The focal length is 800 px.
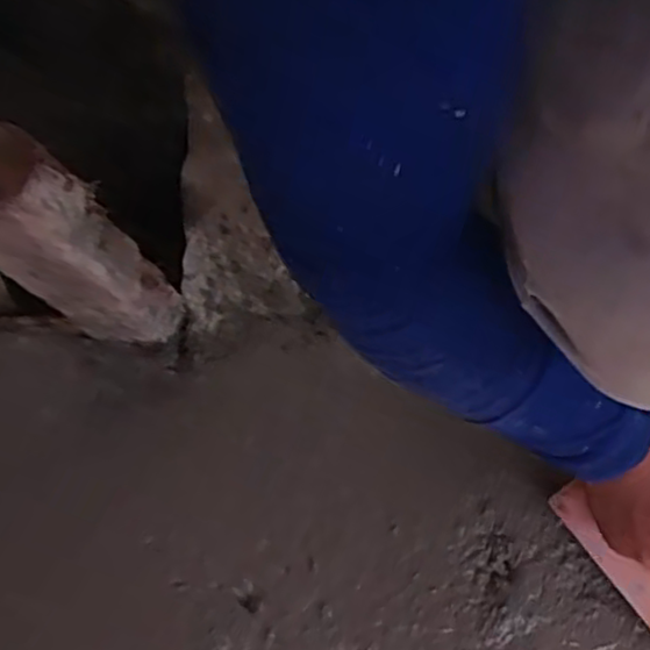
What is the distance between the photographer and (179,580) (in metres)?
0.659

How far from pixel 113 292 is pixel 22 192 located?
13.6cm

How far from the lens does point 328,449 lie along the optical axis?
675mm

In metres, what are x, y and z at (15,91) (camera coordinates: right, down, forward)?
(-0.317, -0.235, 0.968)

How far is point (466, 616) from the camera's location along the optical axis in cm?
60.1

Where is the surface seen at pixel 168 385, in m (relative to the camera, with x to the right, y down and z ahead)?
(-0.134, 0.059, 0.739)

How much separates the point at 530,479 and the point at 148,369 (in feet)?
1.164

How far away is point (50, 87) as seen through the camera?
972 millimetres

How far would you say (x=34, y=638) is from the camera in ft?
2.149

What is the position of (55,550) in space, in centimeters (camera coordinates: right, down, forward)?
(-22.0, 19.2, 68.5)

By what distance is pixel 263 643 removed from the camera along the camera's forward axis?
0.629m

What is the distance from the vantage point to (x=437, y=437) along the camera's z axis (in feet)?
2.148

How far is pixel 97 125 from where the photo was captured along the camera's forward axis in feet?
3.268

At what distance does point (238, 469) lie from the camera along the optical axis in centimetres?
69.2

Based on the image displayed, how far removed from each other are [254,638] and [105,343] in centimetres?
29.7

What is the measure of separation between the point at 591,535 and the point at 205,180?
1.579 ft

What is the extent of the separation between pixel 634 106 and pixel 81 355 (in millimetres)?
552

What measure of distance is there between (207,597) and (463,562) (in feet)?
0.698
